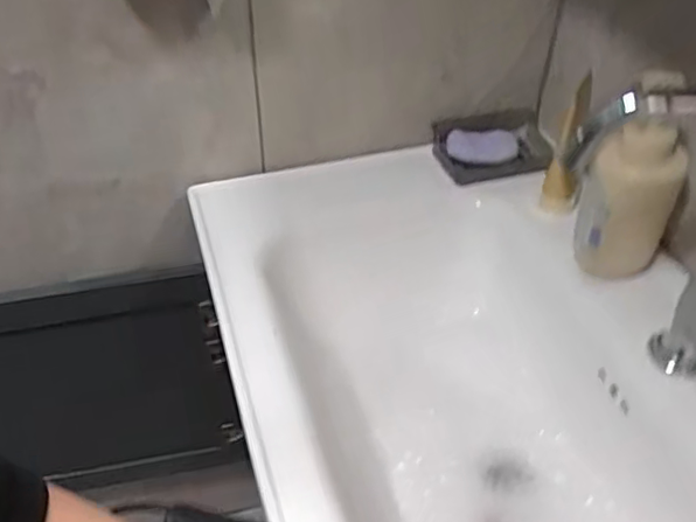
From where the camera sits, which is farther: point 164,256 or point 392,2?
point 164,256

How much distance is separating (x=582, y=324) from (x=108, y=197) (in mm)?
571

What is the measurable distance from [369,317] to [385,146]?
0.741 feet

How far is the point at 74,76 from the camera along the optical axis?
2.414 ft

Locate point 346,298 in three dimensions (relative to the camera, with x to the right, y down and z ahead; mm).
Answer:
(-3, 46, 833)

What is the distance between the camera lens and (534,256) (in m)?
0.806

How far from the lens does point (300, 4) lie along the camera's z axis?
76.3 centimetres

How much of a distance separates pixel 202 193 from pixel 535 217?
0.395 m

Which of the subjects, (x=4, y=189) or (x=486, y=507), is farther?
(x=4, y=189)

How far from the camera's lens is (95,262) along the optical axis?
868 mm

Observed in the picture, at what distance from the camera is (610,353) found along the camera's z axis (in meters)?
0.731

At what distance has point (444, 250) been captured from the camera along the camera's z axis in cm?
83.4

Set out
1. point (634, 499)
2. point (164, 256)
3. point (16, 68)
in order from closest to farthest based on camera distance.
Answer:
point (634, 499) < point (16, 68) < point (164, 256)

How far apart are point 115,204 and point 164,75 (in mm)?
179

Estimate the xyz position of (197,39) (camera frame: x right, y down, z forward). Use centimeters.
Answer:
(-15.9, -23.2, 73.7)

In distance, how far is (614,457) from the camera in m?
0.675

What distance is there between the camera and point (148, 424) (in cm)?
103.4

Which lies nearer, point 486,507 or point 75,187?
point 486,507

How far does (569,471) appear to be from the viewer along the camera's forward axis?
0.684 meters

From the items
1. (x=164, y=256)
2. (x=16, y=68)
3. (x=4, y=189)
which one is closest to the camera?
(x=16, y=68)

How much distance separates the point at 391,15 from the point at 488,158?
203 millimetres

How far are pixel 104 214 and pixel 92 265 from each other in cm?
7.4

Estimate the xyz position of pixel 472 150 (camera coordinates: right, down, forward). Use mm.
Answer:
(151, -134, 874)
